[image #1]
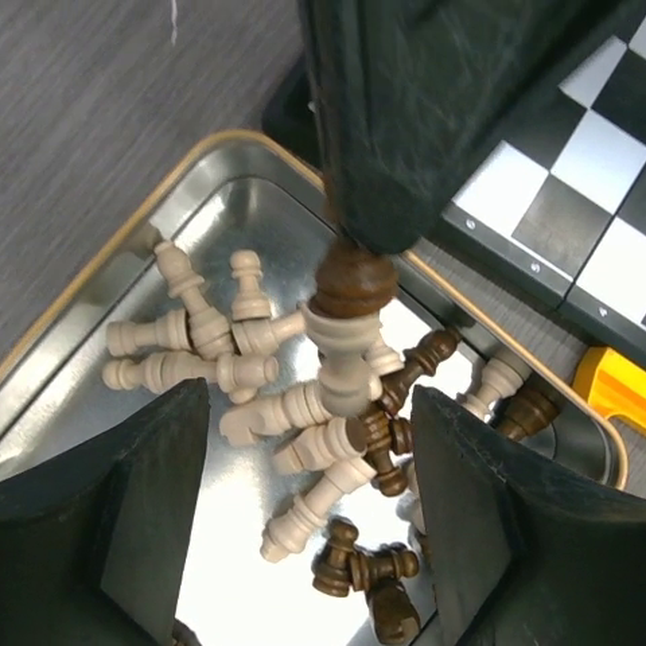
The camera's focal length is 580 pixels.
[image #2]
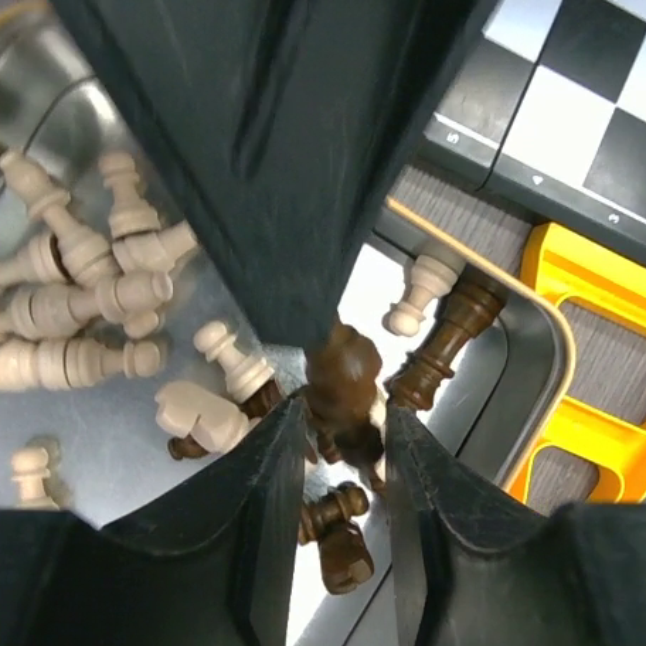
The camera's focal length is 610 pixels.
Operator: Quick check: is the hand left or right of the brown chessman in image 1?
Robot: left
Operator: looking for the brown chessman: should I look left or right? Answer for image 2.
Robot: right
